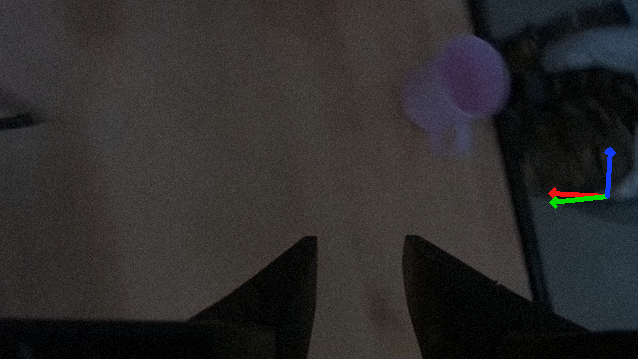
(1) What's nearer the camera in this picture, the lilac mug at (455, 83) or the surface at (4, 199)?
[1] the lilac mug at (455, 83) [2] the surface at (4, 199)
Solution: 2
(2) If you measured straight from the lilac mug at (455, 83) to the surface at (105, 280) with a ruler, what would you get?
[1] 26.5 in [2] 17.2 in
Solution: 2
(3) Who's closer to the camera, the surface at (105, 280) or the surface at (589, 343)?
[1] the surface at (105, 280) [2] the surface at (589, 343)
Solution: 2
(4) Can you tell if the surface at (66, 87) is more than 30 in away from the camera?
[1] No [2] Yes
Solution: 1
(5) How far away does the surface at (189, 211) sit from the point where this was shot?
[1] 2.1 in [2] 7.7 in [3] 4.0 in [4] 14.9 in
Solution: 4
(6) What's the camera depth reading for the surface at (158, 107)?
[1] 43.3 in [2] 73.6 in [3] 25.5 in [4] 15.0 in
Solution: 4
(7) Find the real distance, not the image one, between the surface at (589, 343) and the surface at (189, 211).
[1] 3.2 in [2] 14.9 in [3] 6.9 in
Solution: 2
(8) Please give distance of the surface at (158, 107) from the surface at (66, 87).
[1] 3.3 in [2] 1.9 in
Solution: 1
